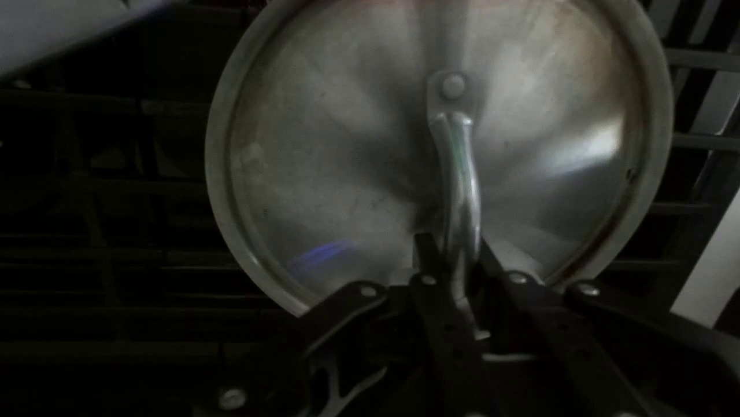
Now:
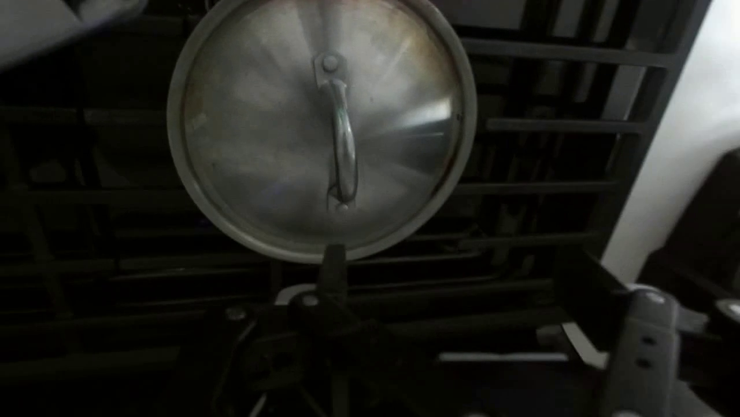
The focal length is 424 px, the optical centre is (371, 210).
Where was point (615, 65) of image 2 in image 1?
[712, 70]
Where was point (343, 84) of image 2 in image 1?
moved
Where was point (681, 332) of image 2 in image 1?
on the gripper
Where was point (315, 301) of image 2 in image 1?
on the gripper
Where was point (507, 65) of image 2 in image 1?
hidden
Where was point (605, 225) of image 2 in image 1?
[686, 251]
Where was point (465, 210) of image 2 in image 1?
hidden
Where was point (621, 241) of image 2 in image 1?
[702, 271]
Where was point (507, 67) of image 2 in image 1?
hidden
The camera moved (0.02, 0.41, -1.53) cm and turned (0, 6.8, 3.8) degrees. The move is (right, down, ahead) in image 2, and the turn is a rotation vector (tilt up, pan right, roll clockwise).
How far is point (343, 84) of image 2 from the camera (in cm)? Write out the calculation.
Match in image 1: it moved, so can't triangulate
Estimated depth ≈ 24.2 cm
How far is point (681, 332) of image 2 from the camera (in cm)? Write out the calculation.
Match in image 1: it moves with the camera, so can't triangulate
Estimated depth ≈ 11.1 cm
